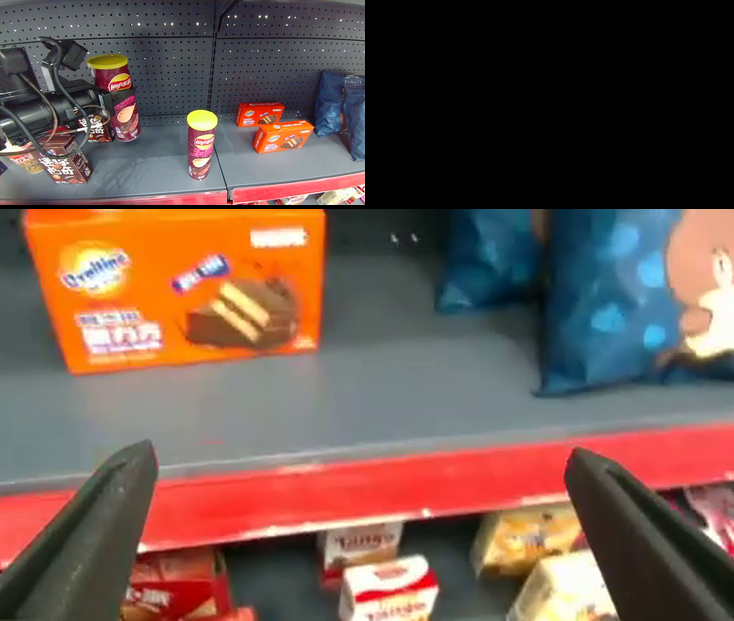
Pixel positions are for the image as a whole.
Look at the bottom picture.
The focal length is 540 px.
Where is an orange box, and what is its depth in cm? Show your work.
Pixel: (174, 273)
Opposite edges: (41, 283), (324, 262)
Span in the image = √((324 − 41)² + (283 − 262)²) = 284 px
Actual span ≈ 17.7 cm
Distance from the camera = focal length × actual span ÷ span in the image = 540 × 17.7 ÷ 284 = 33.7 cm
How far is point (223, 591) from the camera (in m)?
0.641
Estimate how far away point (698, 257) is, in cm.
34.0
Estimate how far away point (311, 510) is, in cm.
32.4
